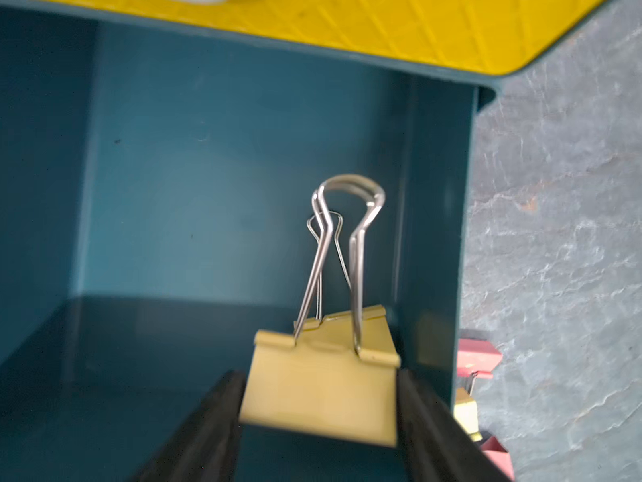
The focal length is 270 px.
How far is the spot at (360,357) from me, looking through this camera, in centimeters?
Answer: Roughly 9.2 cm.
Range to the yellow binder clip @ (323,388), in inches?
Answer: Roughly 3.5 in.
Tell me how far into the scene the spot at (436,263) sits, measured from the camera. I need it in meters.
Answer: Roughly 0.120 m.
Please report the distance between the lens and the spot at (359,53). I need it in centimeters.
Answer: Roughly 8.1 cm.
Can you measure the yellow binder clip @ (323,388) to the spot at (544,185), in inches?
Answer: Roughly 11.0 in.
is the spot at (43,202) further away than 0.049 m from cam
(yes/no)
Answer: Yes.
